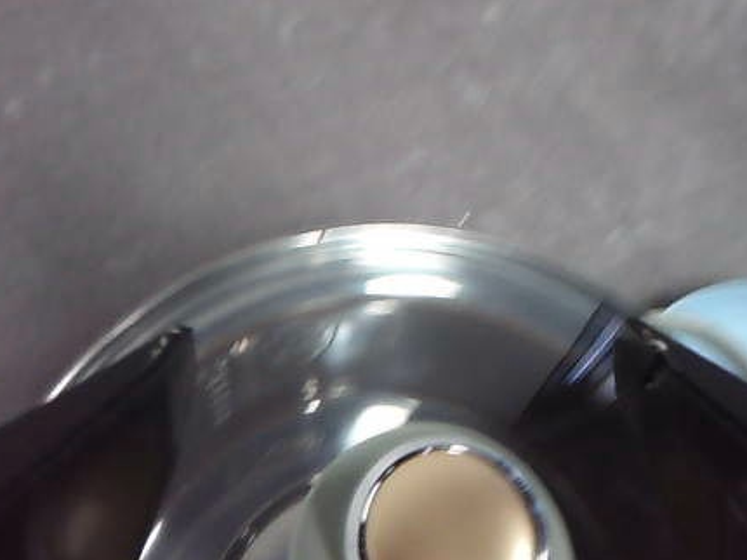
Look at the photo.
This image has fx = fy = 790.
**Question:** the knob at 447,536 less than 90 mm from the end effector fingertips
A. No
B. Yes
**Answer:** B

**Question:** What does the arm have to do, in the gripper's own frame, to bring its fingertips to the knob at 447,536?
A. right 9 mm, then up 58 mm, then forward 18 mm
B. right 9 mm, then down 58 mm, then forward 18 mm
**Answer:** B

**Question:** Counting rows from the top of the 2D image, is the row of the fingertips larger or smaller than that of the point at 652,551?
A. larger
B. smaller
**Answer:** B

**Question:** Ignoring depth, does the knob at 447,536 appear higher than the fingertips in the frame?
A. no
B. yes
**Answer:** A

